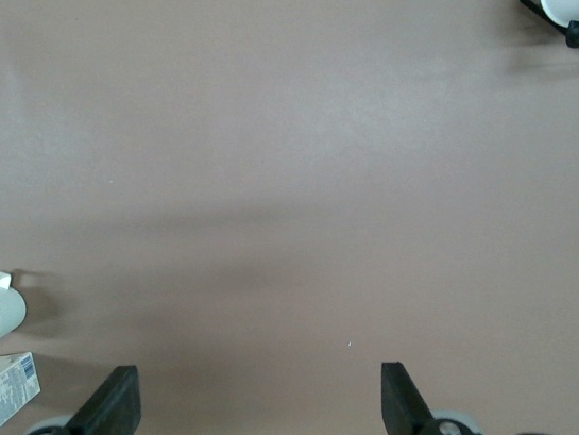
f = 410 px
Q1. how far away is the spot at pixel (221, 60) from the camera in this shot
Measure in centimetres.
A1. 57.7 centimetres

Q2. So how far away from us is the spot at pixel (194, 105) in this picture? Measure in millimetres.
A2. 587 millimetres

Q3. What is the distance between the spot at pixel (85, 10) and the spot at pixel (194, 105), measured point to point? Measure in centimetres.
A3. 20.0 centimetres

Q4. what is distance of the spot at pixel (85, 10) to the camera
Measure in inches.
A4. 22.5 inches

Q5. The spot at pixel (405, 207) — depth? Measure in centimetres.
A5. 60.0 centimetres

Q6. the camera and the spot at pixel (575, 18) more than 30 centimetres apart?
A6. Yes

